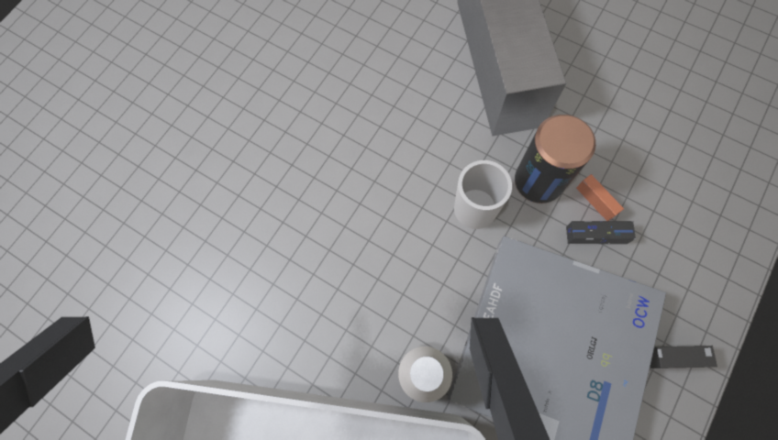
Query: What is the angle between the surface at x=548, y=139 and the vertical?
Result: 90 deg
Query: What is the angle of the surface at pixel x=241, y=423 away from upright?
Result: 90 deg
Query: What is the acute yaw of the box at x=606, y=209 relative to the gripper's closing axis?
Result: 54 deg
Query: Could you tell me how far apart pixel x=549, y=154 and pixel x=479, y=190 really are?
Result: 130 millimeters
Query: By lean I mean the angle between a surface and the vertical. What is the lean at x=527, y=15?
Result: 90 deg
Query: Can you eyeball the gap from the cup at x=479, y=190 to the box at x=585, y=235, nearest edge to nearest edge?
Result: 89 millimeters
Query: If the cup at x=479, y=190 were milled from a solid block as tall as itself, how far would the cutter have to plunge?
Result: 79 millimeters
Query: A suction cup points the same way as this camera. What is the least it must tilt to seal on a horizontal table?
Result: 18 deg
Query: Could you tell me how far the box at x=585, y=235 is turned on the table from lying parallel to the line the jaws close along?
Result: 1 deg
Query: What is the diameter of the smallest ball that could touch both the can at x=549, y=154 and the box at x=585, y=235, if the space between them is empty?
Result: 37 millimeters
